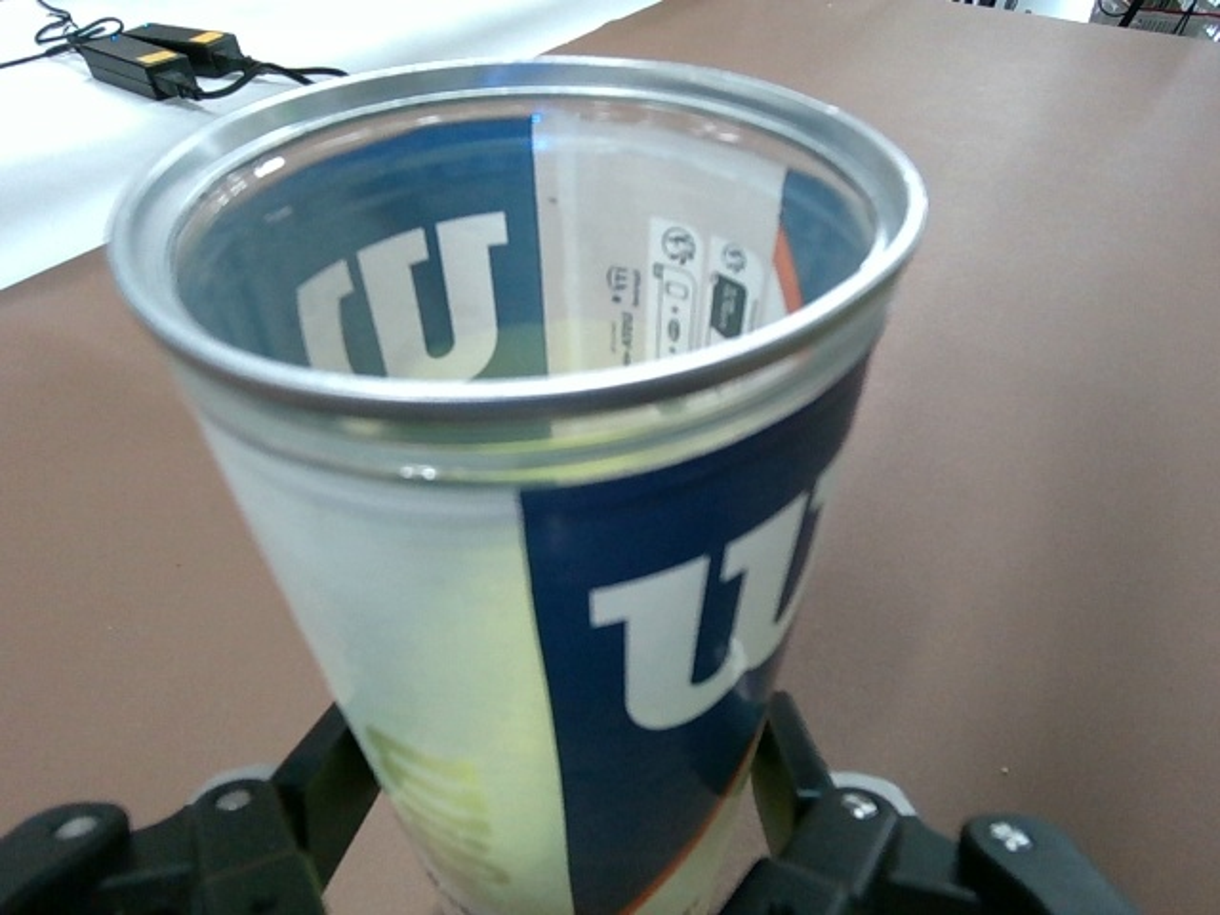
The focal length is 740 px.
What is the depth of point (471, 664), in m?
0.087
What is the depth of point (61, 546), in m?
0.298
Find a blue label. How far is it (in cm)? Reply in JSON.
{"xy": [662, 570], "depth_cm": 8.0}
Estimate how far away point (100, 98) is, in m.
0.645
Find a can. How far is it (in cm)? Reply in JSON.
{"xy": [519, 332], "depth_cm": 15.2}
